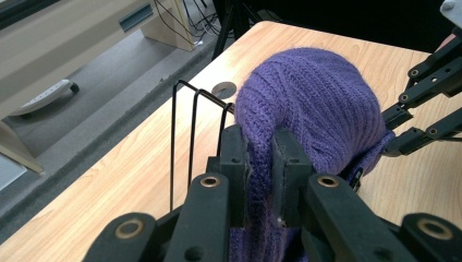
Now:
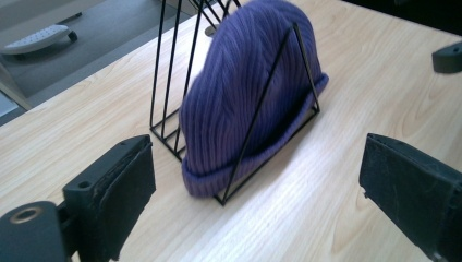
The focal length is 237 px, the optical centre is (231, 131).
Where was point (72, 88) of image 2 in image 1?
[79, 181]
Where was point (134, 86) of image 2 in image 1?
[146, 172]
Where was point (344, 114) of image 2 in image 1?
[390, 184]
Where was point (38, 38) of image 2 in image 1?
[42, 96]
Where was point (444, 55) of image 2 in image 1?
moved
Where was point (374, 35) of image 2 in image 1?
[398, 75]
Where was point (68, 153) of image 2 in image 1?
out of view
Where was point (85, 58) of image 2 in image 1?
[88, 108]
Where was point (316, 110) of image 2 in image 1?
[356, 183]
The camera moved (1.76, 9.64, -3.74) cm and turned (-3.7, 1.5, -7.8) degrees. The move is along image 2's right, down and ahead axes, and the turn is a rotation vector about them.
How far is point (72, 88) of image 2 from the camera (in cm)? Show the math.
Same point in image 1: (79, 181)
Lens distortion: small
Corrected for the turn = (79, 181) rotated by (3.7, -1.5, 7.8) degrees = (67, 144)
Shift in y = 144 − 88 = 56 px
Pixels from centre = 144 − 131 = 13 px
Depth = (focal length × move down − pixels from centre × move ahead) / shift = (237 × 9.64 − 13 × (-3.74)) / 56 = (2284.68 − (-48.62)) / 56 = 2333.3 / 56 = 41.7 cm
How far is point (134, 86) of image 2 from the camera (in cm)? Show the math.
Same point in image 1: (146, 172)
Lens distortion: small
Corrected for the turn = (146, 172) rotated by (3.7, -1.5, 7.8) degrees = (136, 144)
Shift in y = 144 − 86 = 58 px
Pixels from centre = 144 − 131 = 13 px
Depth = (focal length × move down − pixels from centre × move ahead) / shift = (237 × 9.64 − 13 × (-3.74)) / 58 = (2284.68 − (-48.62)) / 58 = 2333.3 / 58 = 40.2 cm
